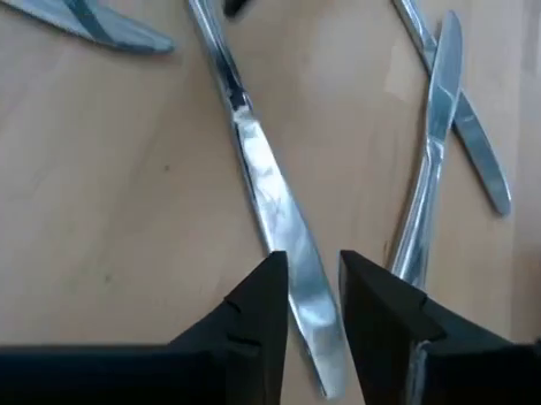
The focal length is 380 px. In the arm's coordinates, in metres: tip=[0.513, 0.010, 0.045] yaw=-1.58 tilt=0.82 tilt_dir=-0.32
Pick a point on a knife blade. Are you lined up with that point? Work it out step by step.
Knife blade: pixel (281, 231)
Going straight down, the gripper lands at: (272, 296)
Offset right in the image ≈ 0.002 m
Offset up in the image ≈ 0.026 m
Image right, in the arm's axes = (cos(yaw), sin(yaw)) = (cos(-1.58), sin(-1.58)) = (-0.009, -1.000)
Image up, in the arm's axes = (-sin(yaw), cos(yaw)) = (1.000, -0.009)
Move = offset right * image right + offset up * image up = 0.002 * (-0.009, -1.000) + 0.026 * (1.000, -0.009) = (0.026, -0.002) m
Target = tip + move = (0.513, 0.010) + (0.026, -0.002) = (0.539, 0.008) m
Distance to move = sqrt(0.026^2 + (-0.002)^2) = 0.026 m
Lined up (within 0.02 m)? 0.026 >= 0.02, so no
